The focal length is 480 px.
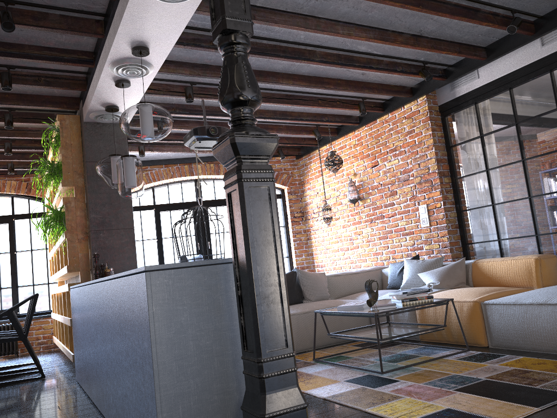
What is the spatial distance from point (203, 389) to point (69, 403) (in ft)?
6.94

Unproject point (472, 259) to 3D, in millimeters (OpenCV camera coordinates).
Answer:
(2160, 524, 5358)

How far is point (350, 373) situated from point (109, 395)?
1567 mm

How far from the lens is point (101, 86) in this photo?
12.9 ft

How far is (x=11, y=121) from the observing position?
494 cm

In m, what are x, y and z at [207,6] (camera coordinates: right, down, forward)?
(-0.50, -1.44, 3.38)

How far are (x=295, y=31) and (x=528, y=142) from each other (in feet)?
8.33

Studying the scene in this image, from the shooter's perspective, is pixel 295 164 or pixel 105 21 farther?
pixel 295 164

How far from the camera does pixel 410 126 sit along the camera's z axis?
19.1ft

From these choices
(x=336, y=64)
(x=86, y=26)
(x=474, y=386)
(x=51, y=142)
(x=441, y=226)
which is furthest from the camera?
(x=441, y=226)

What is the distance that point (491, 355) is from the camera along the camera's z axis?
3377 millimetres

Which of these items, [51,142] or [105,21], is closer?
[105,21]

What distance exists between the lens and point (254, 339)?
1.67 m

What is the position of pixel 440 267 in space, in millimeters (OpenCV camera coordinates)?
(1628, 555, 4836)

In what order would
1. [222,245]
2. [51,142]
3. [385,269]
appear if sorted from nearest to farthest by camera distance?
[51,142] → [385,269] → [222,245]

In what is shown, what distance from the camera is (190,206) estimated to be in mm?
7961

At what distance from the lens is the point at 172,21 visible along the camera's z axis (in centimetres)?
308

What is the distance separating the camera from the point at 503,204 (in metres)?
4.99

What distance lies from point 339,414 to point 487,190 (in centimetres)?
353

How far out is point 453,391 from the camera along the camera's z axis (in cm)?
263

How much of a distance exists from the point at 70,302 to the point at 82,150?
1.48 metres

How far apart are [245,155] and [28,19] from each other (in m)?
2.48

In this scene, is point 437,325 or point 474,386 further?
point 437,325
